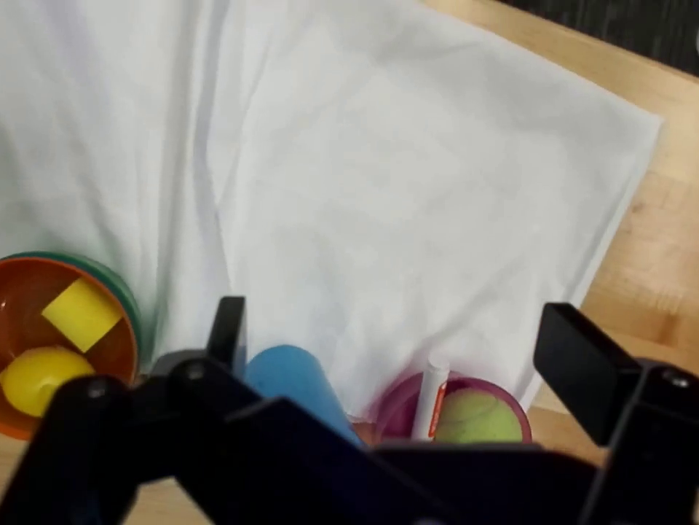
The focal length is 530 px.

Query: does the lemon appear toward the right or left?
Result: left
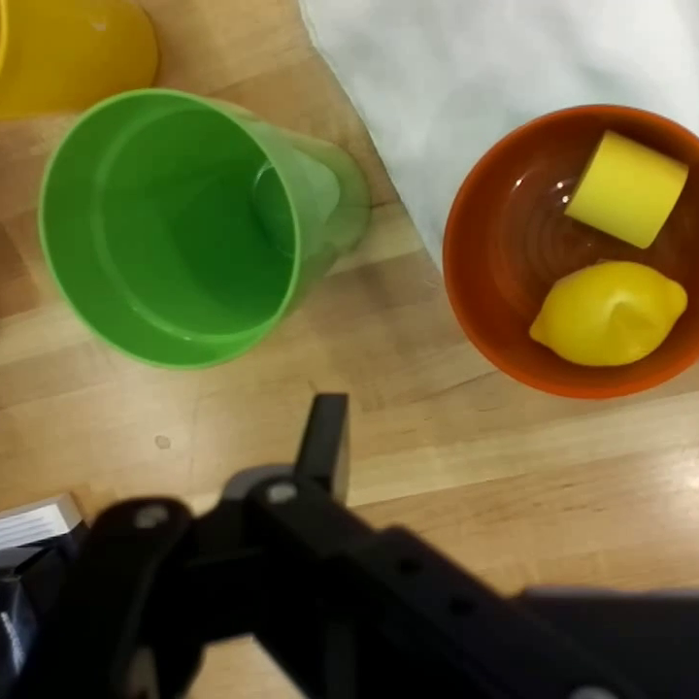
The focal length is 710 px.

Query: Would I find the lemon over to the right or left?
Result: right
